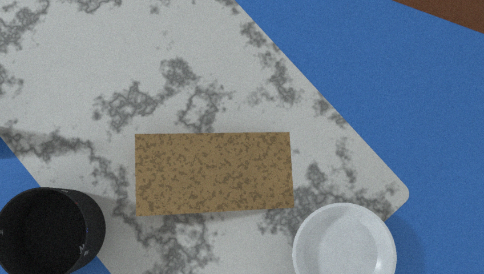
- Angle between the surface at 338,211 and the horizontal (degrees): 45
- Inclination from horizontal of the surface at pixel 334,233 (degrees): 0
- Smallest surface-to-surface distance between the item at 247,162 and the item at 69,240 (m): 0.041
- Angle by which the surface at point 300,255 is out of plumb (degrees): 46
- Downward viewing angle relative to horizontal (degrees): 82
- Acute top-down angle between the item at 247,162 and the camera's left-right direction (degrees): 3
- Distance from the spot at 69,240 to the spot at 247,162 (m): 0.205
